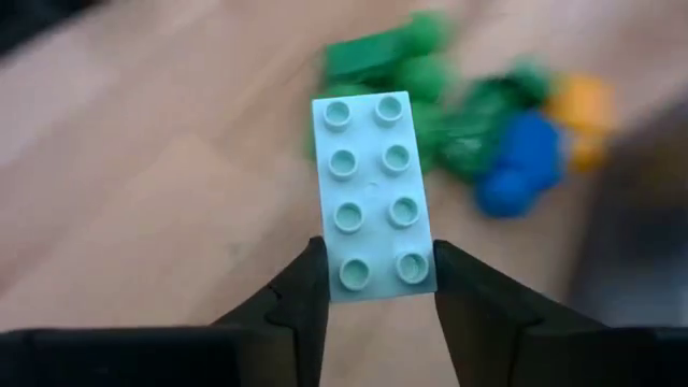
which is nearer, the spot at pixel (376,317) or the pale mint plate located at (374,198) The pale mint plate located at (374,198), I think.
